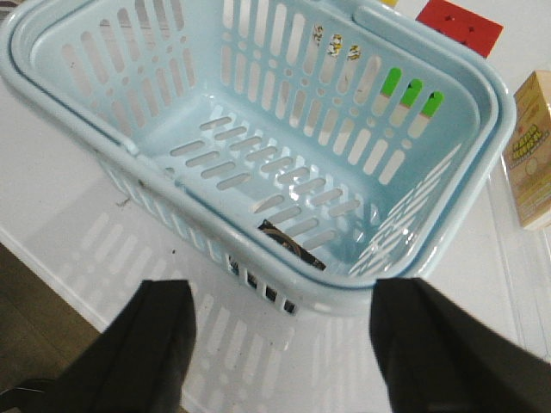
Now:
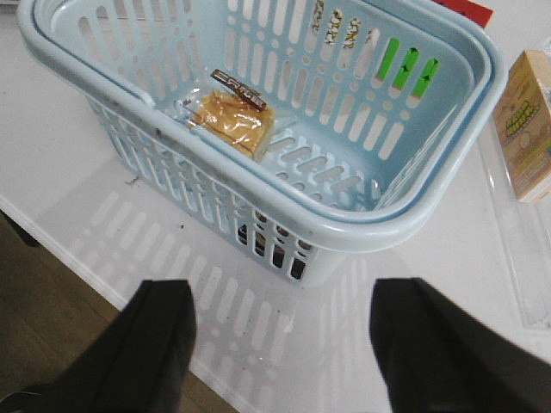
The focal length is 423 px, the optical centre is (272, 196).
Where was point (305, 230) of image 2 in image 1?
[294, 295]
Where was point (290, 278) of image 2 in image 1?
[283, 311]
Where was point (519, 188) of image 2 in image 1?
[524, 215]
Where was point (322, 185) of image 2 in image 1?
[319, 209]
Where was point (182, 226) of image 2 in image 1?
[173, 251]
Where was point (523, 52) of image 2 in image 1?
[534, 72]
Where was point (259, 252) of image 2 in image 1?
[252, 284]
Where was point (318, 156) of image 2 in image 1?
[317, 177]
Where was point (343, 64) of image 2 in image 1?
[342, 89]
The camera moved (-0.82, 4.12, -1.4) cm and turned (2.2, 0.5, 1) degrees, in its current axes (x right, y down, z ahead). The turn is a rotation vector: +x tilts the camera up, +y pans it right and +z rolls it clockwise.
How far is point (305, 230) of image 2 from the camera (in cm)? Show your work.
In image 1: (294, 295)
Lens distortion: small
Without the rotation = (294, 295) rotated by (-2.2, -0.5, -1) degrees = (292, 312)
Disparity in y = 312 - 230 = 82 px
Pixels from centre = 312 - 196 = 116 px
Depth = (focal length · move down - pixels from centre · move ahead) / disparity = (423 · 4.12 - 116 · (-1.4)) / 82 = (1742.76 - (-162.4)) / 82 = 1905.16 / 82 = 23.2 cm
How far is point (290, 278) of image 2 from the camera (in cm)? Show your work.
In image 1: (283, 311)
Lens distortion: small
Without the rotation = (283, 311) rotated by (-2.2, -0.5, -1) degrees = (282, 328)
Disparity in y = 328 - 278 = 50 px
Pixels from centre = 328 - 196 = 132 px
Depth = (focal length · move down - pixels from centre · move ahead) / disparity = (423 · 4.12 - 132 · (-1.4)) / 50 = (1742.76 - (-184.8)) / 50 = 1927.56 / 50 = 38.6 cm
